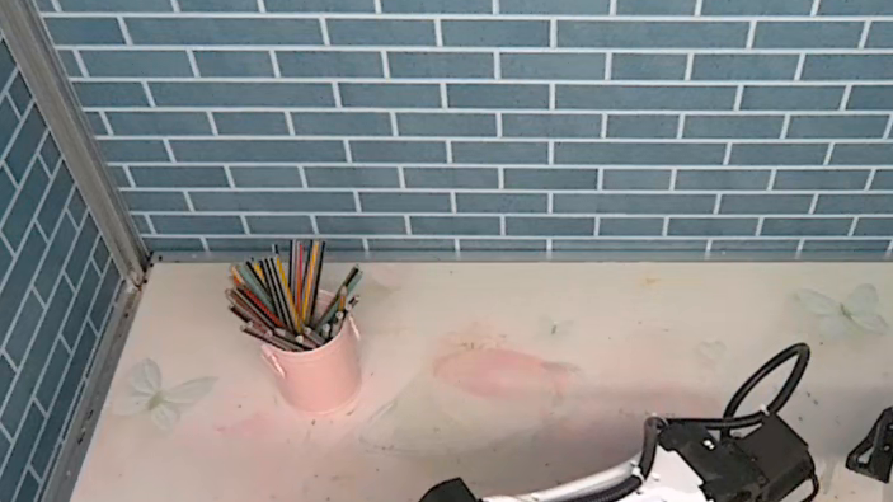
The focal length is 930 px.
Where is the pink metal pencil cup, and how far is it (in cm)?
(324, 378), 102.4 cm
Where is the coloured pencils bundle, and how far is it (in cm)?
(277, 294), 100.0 cm
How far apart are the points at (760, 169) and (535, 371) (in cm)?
38.0
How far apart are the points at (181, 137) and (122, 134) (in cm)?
6.8
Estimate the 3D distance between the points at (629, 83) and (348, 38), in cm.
31.6
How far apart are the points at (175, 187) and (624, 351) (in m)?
0.603
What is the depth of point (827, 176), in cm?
116.9
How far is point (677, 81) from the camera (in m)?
1.068
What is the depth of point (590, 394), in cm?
111.0
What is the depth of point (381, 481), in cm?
102.8
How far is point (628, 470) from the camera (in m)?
0.664
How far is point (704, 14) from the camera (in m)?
1.002
